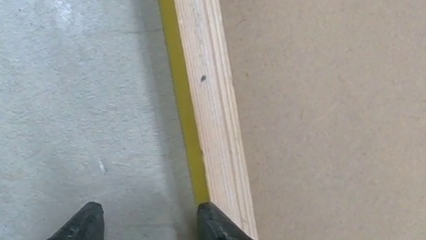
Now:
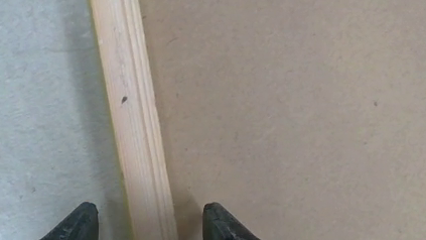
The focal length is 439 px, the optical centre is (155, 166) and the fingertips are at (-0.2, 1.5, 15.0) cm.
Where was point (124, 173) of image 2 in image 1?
[203, 150]
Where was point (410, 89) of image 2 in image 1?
out of view
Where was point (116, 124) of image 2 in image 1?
[195, 102]
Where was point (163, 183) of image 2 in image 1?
[239, 157]
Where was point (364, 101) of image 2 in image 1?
[417, 78]
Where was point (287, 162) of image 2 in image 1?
[348, 138]
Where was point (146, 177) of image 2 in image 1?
[224, 152]
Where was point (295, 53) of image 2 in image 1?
[355, 33]
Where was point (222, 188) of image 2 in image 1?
[288, 164]
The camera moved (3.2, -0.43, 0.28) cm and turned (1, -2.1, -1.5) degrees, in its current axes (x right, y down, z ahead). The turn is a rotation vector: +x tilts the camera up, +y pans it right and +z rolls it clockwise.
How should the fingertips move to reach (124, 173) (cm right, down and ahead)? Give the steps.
Same point in image 1: (203, 150)
Lens distortion: small
Without the rotation = (203, 150) rotated by (-1, 2.1, 1.5) degrees = (220, 159)
Disparity in x = 220 - 124 = 96 px
Pixels from centre = 220 - 155 = 65 px
Depth = (focal length · move right - pixels from centre · move ahead) / disparity = (439 · 3.2 - 65 · 0.28) / 96 = (1404.8 - 18.2) / 96 = 1386.6 / 96 = 14.4 cm
Right of the camera = (x - centre x) · depth / focal length = (124 - 155) · 14.4 / 439 = -1.0 cm
Down from the camera = (y - centre y) · depth / focal length = (173 - 166) · 14.4 / 439 = 0.2 cm
Offset = (right, down, depth) - fingertips = (-1.0, 0.2, 14.4) - (-0.2, 1.5, 15.0) = (-0.8, -1.3, -0.6) cm
If I closed now, would that point be between the fingertips? maybe
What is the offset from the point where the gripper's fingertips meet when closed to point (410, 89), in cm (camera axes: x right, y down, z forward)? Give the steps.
Same point in image 1: out of view, so can't triangulate
Depth by eye ≈ 17.1 cm
Right of the camera = (x - centre x) · depth / focal length = (410 - 155) · 17.1 / 439 = 9.9 cm
Down from the camera = (y - centre y) · depth / focal length = (89 - 166) · 17.1 / 439 = -3.0 cm
Offset = (right, down, depth) - fingertips = (9.9, -3.0, 17.1) - (-0.2, 1.5, 15.0) = (10.1, -4.5, 2.1) cm
If I closed now, would that point be between the fingertips? no
